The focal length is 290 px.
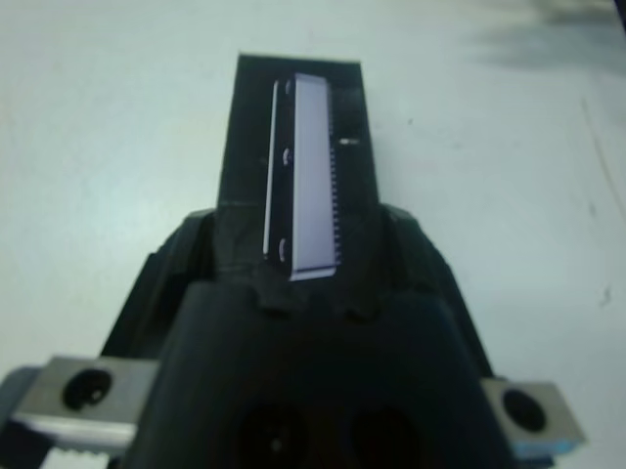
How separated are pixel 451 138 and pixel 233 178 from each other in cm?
14.1

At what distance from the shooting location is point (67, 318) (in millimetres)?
145

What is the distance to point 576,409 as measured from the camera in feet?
0.457

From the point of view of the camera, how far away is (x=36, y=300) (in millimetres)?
147

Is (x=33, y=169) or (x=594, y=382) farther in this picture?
(x=33, y=169)

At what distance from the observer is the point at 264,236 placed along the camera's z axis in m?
0.090

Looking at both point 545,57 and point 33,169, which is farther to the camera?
point 545,57

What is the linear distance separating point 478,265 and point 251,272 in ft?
0.433

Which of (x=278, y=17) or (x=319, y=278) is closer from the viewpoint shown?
(x=319, y=278)

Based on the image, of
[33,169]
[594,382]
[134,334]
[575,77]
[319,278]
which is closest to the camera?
[134,334]

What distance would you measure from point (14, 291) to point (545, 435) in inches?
8.43

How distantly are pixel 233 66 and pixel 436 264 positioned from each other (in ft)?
0.557

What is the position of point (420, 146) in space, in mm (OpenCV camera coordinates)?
(73, -53, 171)

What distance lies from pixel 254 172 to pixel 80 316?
4.84 inches

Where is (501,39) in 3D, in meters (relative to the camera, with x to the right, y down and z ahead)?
(0.137, -0.131, 0.189)

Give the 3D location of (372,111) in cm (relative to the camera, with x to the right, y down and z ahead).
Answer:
(4.6, -7.5, 17.5)

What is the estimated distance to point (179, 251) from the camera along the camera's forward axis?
0.082m

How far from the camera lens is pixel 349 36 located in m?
0.187

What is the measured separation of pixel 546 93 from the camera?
180mm

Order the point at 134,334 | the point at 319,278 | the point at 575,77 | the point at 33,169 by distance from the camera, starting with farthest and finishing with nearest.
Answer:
the point at 575,77
the point at 33,169
the point at 319,278
the point at 134,334

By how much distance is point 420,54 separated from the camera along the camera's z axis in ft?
0.606

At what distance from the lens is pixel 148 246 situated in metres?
0.154

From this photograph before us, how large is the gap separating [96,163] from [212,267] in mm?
129
